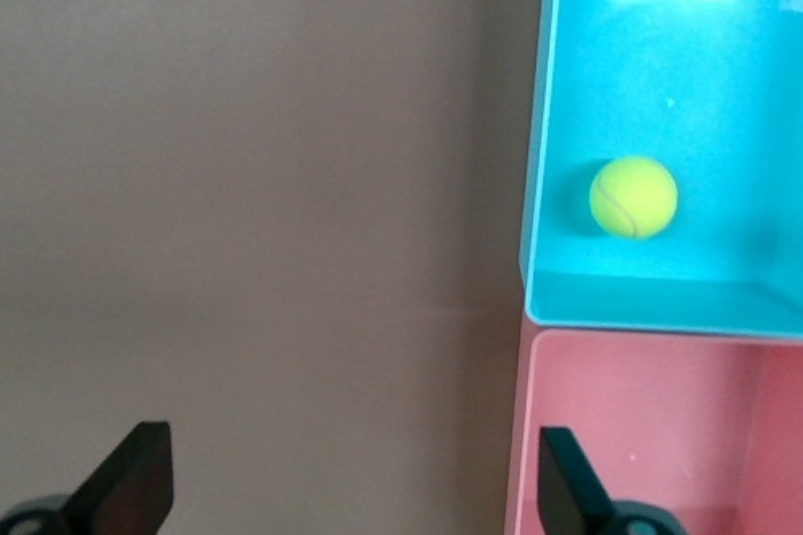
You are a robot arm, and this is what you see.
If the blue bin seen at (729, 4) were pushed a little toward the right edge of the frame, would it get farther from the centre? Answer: yes
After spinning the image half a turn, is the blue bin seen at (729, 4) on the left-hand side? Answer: yes
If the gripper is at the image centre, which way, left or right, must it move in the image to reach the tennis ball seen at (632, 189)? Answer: right
